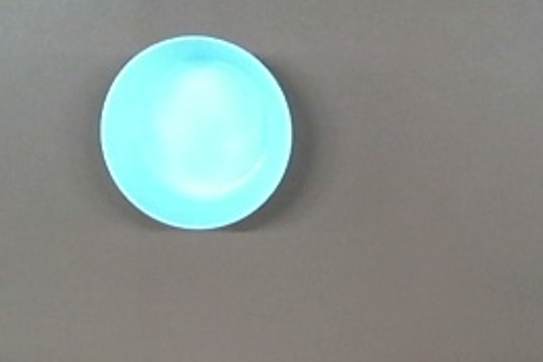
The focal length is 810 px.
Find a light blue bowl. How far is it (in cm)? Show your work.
Location: (194, 119)
Opposite edges: (196, 36), (196, 227)
Size in pixels = 227 - 36 = 191 px
Physical size ≈ 12.1 cm
Depth = focal length * physical size / size in pixels = 810 * 12.1 / 191 = 51.3 cm
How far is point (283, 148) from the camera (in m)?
0.509
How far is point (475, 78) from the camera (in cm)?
53.1
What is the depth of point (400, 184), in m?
0.545
